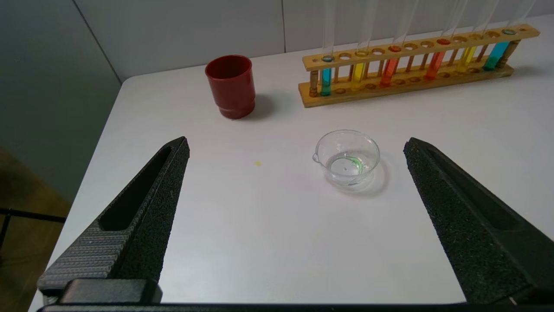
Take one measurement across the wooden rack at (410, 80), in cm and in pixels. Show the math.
Physical span ≈ 37.6 cm
Edges: (309, 81), (514, 49)
Apparent span = √((514 − 309)² + (81 − 49)²) = 207 px
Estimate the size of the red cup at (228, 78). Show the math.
Physical span ≈ 11.5 cm
Edges: (226, 55), (234, 118)
Apparent span = √((234 − 226)² + (118 − 55)²) = 64 px
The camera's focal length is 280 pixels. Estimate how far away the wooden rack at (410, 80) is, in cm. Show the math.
Distance from the camera = focal length × physical span ÷ apparent span = 280 × 37.6 ÷ 207 = 50.9 cm
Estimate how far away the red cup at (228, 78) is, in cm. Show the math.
Distance from the camera = focal length × physical span ÷ apparent span = 280 × 11.5 ÷ 64 = 50.3 cm
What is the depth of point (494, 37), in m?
0.473
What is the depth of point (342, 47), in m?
0.663
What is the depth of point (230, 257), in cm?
34.7
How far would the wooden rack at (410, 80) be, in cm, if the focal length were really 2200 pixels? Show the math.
Distance from the camera = focal length × physical span ÷ apparent span = 2200 × 37.6 ÷ 207 = 399.6 cm
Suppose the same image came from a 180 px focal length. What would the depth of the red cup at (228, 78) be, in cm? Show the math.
Distance from the camera = focal length × physical span ÷ apparent span = 180 × 11.5 ÷ 64 = 32.3 cm
